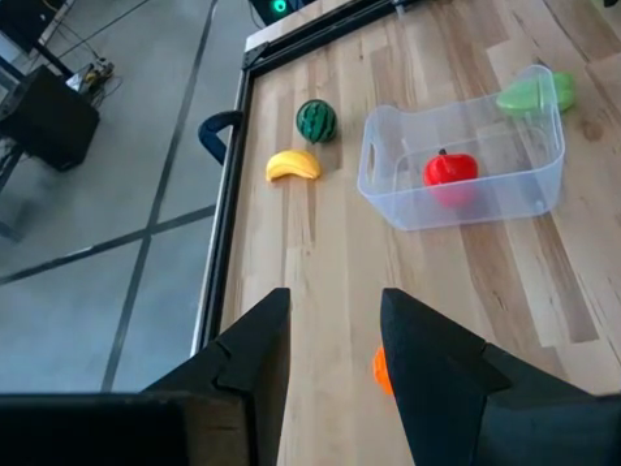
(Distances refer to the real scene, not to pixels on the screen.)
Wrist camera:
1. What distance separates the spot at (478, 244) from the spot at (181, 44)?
367.0 centimeters.
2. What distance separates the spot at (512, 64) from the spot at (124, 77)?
392.2 centimeters.
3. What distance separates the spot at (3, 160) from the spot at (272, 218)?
346.1 centimeters.
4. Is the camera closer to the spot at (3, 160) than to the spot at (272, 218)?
Nope.
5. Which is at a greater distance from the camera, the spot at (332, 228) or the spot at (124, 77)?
The spot at (124, 77).
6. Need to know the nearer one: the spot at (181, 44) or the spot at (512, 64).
The spot at (512, 64).
